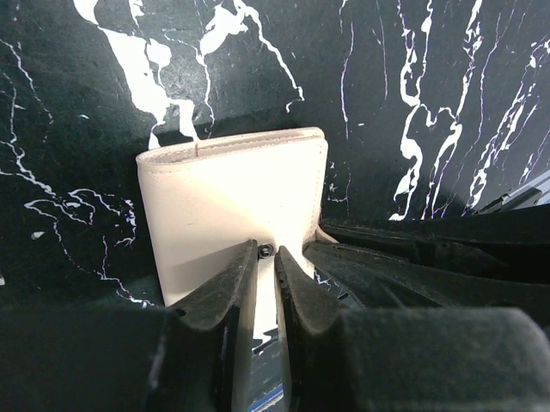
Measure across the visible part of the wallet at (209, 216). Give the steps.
Real size ~ 7.2 cm
Opposite edges: (148, 229), (320, 195)
Size in the image = sqrt((320 - 148)**2 + (229 - 195)**2) = 175 px
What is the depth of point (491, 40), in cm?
20.1
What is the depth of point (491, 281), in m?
0.111
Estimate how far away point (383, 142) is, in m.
0.192
